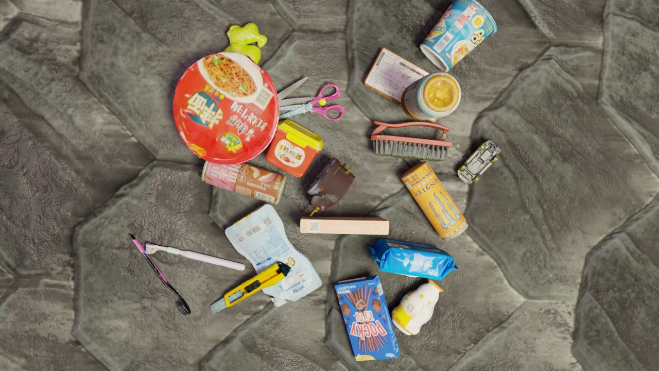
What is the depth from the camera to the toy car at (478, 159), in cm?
89.4
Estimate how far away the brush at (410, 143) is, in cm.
87.5
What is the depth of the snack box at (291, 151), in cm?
86.4
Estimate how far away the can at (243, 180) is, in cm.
87.2
